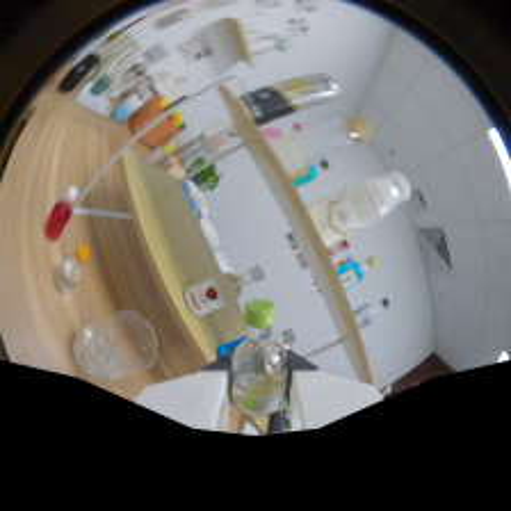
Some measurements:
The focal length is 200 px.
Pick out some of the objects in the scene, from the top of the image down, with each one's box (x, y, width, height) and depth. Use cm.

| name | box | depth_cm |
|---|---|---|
| wooden shelf | [219, 87, 155, 296] | 18.7 |
| wooden shelf | [123, 151, 123, 212] | 26.8 |
| green plant | [187, 157, 34, 35] | 135.6 |
| white bottle | [308, 171, 103, 75] | 18.9 |
| blue bottle with yellow cap | [335, 258, 41, 32] | 29.4 |
| clear bottle with white label | [185, 267, 80, 48] | 21.6 |
| white bottle | [354, 299, 36, 29] | 29.5 |
| clear plastic cup | [73, 310, 84, 69] | 18.9 |

